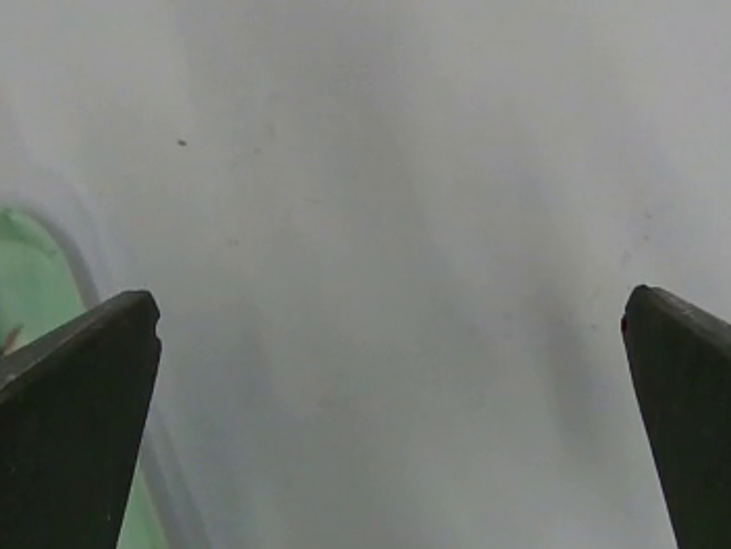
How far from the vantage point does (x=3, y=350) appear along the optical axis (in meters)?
0.291

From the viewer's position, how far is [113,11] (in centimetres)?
29.8

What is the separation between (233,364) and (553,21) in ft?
0.499

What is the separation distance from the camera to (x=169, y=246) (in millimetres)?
282

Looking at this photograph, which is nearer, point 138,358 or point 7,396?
point 7,396

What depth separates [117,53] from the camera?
29.6 centimetres

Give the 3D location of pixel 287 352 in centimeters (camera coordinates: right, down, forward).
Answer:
(-2.5, 2.5, 26.6)

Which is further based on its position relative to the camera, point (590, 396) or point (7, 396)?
point (590, 396)

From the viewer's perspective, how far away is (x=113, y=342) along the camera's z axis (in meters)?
0.130

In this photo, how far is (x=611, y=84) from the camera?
247 mm

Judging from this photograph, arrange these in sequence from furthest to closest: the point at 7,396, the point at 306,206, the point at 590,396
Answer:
the point at 306,206, the point at 590,396, the point at 7,396

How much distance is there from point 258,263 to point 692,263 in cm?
13.7

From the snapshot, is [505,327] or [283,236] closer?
[505,327]

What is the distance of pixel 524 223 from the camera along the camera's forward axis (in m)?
0.250

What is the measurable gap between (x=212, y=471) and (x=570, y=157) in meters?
0.151

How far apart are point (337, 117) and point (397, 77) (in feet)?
0.079

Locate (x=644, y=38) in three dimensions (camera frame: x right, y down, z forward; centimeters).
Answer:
(8.7, -7.4, 24.6)

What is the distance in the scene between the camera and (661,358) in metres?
0.130

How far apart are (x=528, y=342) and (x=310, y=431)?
7.4cm

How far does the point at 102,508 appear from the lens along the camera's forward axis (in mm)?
126

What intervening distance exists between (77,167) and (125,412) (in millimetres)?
182

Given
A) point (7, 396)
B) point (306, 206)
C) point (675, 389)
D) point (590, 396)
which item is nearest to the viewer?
point (7, 396)

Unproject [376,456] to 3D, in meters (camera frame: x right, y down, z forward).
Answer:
(0.004, 0.056, 0.255)
